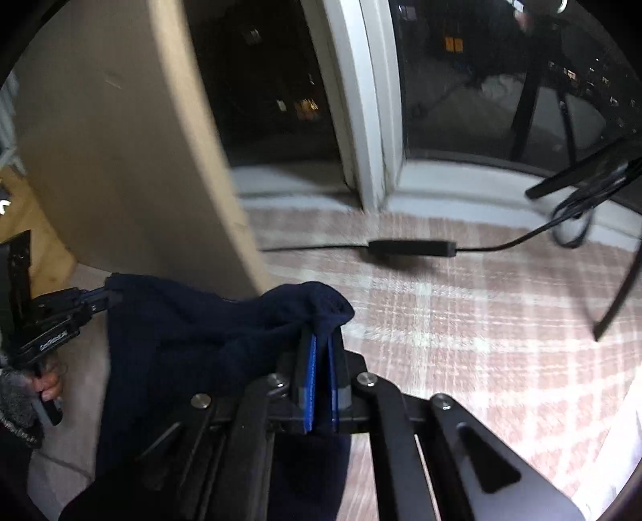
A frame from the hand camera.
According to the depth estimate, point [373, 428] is six centimetres from the camera.
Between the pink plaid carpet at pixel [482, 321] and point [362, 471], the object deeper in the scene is the pink plaid carpet at pixel [482, 321].
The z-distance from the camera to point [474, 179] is twenty-seven centimetres.
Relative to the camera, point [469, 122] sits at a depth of twenty-one centimetres.
